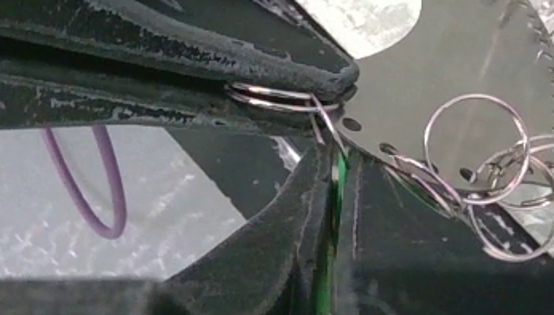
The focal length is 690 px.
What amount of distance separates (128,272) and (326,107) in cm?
37.9

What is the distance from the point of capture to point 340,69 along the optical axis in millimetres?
140

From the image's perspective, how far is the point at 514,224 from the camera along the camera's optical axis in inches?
14.33

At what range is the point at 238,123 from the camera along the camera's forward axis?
13.9 centimetres

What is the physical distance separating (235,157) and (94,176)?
11.6 cm

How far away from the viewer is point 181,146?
0.456 meters

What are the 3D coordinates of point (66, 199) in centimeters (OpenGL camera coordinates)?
(-14.5, -2.7, -51.5)

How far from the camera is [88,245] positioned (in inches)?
20.14

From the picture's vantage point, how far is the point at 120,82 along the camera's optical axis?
131mm

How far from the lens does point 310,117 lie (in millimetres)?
144

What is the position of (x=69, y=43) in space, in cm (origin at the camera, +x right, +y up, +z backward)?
(-3.4, 1.9, -12.1)

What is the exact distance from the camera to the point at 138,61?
12.5cm

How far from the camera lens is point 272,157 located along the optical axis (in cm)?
42.4

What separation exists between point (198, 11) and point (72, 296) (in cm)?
10.5

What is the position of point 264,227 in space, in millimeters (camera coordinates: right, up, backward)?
(-1, -10, -101)
